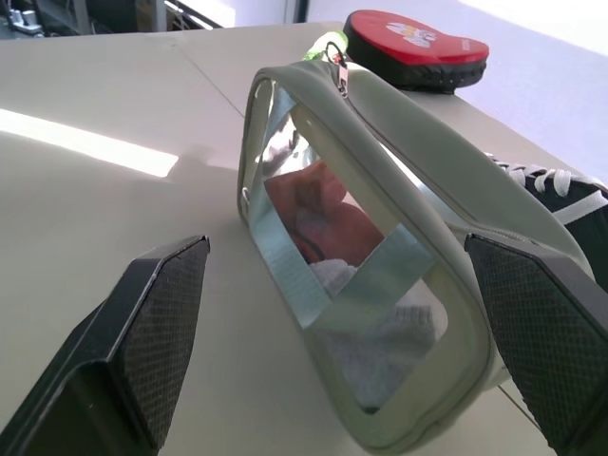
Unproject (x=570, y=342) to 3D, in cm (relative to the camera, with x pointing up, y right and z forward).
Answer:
(-1.9, 4.6, 6.2)

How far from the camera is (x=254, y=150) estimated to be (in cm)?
28.7

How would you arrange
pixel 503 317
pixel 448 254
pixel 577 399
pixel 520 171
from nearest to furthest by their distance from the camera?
pixel 577 399 → pixel 503 317 → pixel 448 254 → pixel 520 171

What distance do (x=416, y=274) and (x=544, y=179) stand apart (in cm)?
23.5

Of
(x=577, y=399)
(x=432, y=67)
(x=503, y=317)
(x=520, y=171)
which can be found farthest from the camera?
(x=432, y=67)

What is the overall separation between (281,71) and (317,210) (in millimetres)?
109

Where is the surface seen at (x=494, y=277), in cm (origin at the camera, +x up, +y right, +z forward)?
(-1.2, 4.6, 8.7)

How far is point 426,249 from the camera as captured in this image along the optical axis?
0.519 feet

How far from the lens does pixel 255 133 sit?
0.281 metres

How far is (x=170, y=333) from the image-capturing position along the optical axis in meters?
0.073

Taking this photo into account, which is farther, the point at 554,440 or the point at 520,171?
the point at 520,171

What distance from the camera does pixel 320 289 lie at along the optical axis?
0.246 m

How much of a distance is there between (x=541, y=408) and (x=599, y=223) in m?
0.300

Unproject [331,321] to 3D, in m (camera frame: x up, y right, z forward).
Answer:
(-0.054, 0.018, 0.215)

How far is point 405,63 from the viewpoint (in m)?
0.575

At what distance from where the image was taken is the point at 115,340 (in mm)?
57

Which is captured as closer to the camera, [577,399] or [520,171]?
[577,399]

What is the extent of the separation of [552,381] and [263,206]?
0.245m

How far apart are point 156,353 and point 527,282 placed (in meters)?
0.073

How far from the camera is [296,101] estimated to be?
205mm

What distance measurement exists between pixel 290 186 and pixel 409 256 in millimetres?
143

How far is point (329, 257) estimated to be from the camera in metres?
0.273

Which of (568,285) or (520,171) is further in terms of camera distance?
(520,171)
